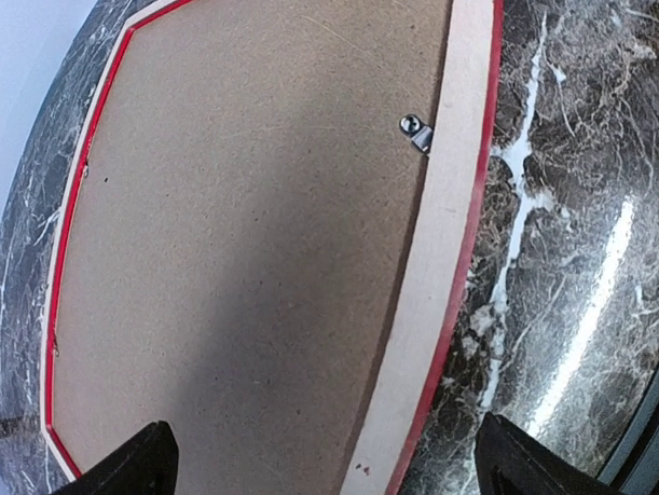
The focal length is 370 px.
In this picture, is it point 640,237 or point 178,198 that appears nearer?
point 640,237

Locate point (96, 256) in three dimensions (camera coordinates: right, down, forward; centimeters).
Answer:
(-18.2, 0.7, 25.1)

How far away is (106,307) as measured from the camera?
23.5 cm

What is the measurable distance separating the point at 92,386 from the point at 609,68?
413mm

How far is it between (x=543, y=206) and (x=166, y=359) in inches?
8.66

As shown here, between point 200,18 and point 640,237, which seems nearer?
point 640,237

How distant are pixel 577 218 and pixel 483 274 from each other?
56mm

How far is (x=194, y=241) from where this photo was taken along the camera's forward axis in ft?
0.644

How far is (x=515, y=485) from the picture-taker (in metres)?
0.073

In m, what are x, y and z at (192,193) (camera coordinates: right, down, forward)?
(-0.079, -0.031, 0.202)

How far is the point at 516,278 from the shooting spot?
0.525 ft

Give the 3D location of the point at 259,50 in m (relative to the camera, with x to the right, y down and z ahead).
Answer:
(-0.041, -0.117, 0.195)

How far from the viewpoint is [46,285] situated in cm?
31.6

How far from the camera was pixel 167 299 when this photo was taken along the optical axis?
7.91 inches

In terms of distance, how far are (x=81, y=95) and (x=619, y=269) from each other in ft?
1.689

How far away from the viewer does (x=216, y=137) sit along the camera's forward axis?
0.656ft

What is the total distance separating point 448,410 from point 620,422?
0.091 meters

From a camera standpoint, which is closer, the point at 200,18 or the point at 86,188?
the point at 200,18

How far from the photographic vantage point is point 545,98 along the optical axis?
0.535ft

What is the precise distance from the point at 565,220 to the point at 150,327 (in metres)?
0.239

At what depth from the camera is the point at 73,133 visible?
335mm

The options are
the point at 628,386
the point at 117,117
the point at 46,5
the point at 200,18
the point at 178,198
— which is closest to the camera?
the point at 628,386

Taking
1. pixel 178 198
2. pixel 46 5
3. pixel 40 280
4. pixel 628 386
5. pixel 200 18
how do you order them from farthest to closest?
pixel 46 5 → pixel 40 280 → pixel 200 18 → pixel 178 198 → pixel 628 386
